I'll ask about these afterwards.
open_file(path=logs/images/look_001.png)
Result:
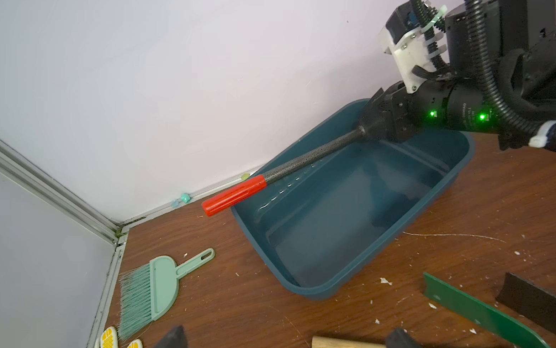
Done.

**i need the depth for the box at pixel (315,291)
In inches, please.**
The camera sees the box at pixel (315,291) at a depth of 10.6 in.

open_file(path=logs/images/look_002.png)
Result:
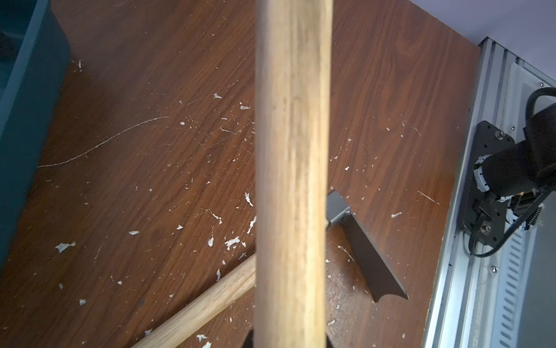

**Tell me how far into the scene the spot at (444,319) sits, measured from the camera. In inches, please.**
The picture puts the spot at (444,319) at a depth of 11.0 in.

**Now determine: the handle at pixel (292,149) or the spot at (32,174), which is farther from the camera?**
Measured from the camera, the farther of the handle at pixel (292,149) and the spot at (32,174) is the spot at (32,174).

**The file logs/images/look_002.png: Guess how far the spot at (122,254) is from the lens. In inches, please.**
Relative to the camera, the spot at (122,254) sits at a depth of 9.2 in.

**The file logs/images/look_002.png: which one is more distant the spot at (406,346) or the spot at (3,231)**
Measured from the camera, the farther of the spot at (406,346) and the spot at (3,231) is the spot at (406,346).

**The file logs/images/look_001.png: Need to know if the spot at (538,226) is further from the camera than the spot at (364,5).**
no

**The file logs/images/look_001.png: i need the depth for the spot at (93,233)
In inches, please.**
The camera is separated from the spot at (93,233) by 21.6 in.

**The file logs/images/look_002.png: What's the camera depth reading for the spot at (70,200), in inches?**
The scene depth at the spot at (70,200) is 9.6 in.

